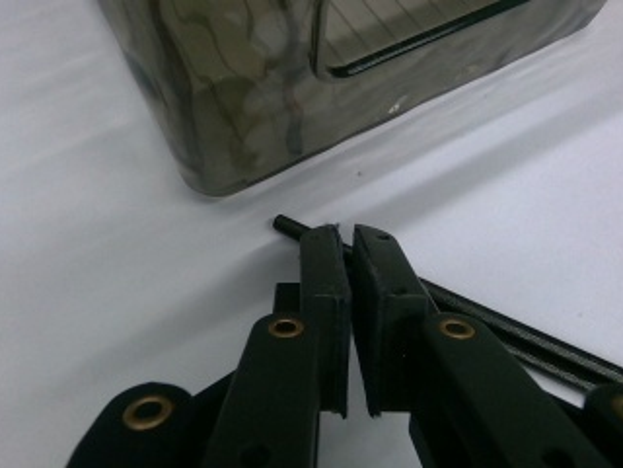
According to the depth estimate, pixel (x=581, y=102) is 13.7 cm from the camera.
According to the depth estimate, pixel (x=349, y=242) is 11.7 cm from the camera.
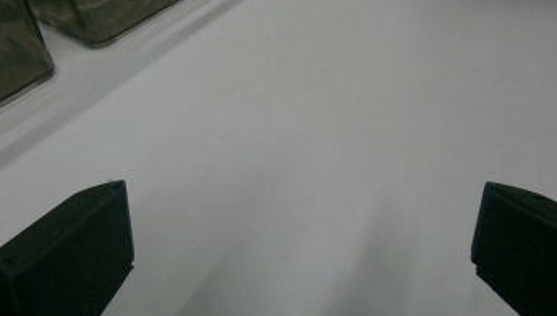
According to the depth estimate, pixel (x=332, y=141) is 17.4 cm from the camera.
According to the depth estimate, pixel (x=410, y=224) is 14.9 cm from the camera.
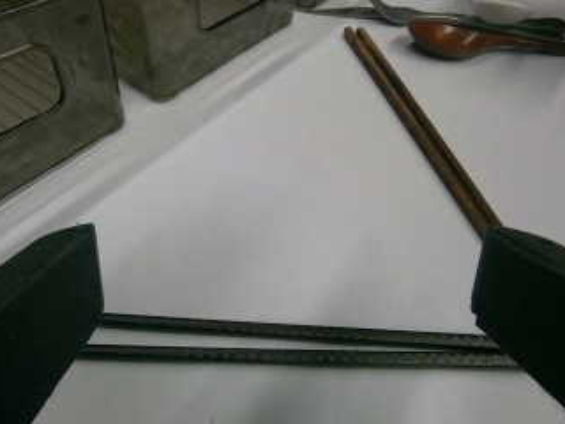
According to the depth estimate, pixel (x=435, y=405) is 14.5 cm from the camera.
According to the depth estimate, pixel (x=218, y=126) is 22.2 cm from the camera.
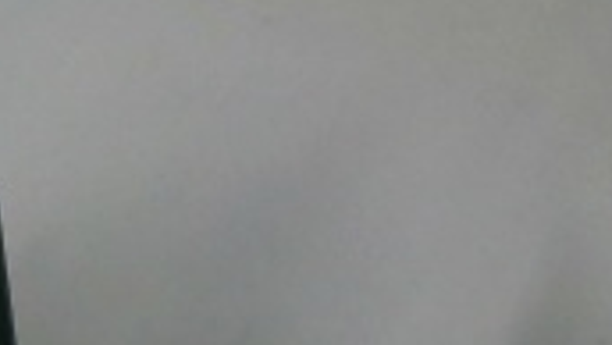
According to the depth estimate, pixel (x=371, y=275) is 14.5 cm from the camera.
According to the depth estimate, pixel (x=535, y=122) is 17.2 cm from the camera.
